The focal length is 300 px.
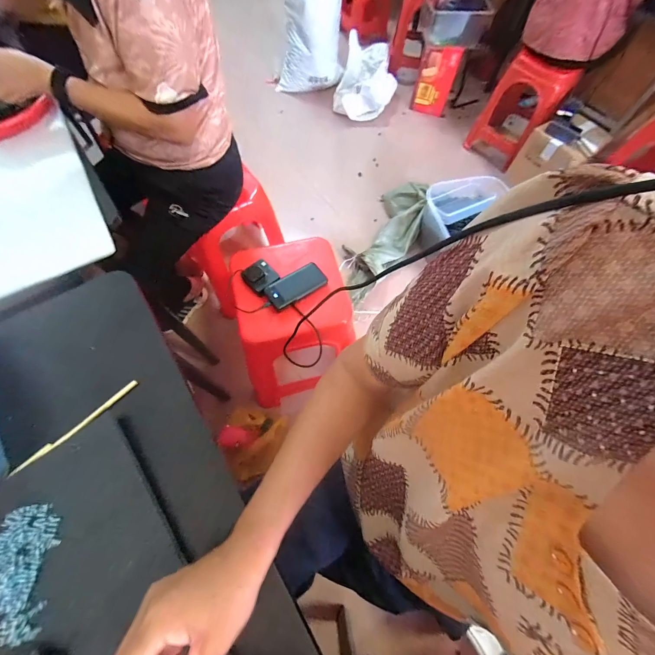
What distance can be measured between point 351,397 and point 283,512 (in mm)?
148

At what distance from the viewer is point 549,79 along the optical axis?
53.10 inches

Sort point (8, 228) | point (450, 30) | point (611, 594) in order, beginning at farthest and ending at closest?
point (450, 30) > point (8, 228) > point (611, 594)

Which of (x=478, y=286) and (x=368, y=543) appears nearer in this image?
(x=478, y=286)

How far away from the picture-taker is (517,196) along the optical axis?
0.192m

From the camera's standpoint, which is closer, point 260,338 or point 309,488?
point 309,488

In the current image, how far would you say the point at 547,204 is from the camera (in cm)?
17.7

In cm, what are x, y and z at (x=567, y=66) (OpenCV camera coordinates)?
(106.1, -115.2, 131.5)

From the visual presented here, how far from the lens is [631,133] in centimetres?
156.6

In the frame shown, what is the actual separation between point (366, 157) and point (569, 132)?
98.4 centimetres

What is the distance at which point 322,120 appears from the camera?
1.724 m

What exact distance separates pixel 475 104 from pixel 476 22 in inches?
20.73

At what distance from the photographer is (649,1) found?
123.7 centimetres

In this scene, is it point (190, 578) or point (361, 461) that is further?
point (361, 461)

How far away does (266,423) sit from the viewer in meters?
1.069

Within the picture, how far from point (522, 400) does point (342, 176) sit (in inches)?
75.45

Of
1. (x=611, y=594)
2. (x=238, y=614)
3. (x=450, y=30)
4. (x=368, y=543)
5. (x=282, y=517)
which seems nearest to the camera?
(x=611, y=594)

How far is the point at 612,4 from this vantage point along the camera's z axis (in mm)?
1144

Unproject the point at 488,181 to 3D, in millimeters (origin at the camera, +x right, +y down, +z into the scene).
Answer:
(692, -625, 1277)

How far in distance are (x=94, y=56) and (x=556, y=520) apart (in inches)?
36.09

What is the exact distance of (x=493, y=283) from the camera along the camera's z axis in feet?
0.603

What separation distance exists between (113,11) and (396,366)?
2.221ft

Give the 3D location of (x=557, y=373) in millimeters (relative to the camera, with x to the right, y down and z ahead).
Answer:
(135, 27, 175)
